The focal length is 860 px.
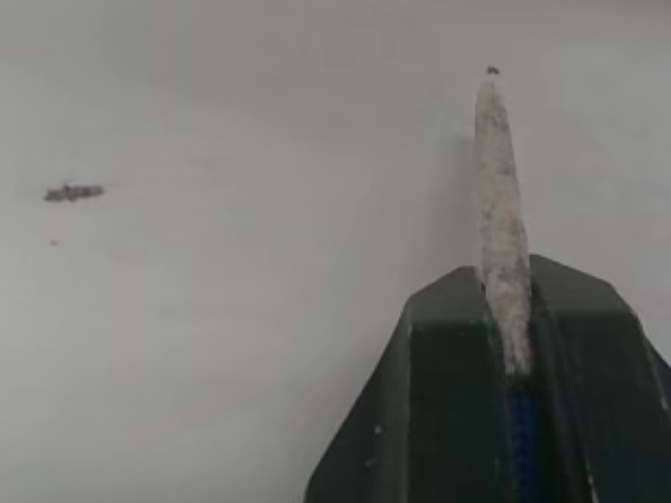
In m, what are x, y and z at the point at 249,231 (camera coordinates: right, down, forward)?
(-0.012, -0.003, 0.128)

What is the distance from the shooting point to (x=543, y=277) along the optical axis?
83 millimetres

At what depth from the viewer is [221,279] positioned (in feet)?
0.405

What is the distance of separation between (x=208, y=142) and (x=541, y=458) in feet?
0.279

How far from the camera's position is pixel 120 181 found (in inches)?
5.27

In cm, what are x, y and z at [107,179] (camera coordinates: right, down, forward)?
(-3.4, -1.1, 13.4)

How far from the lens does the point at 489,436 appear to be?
0.063 meters

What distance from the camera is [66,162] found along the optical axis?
0.137m

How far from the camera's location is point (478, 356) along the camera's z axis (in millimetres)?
69

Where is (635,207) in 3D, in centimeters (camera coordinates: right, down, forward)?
(4.6, -0.7, 12.8)

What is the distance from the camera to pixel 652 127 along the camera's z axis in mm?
136

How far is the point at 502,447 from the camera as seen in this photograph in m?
0.062

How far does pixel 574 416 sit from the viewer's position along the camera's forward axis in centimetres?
6.4
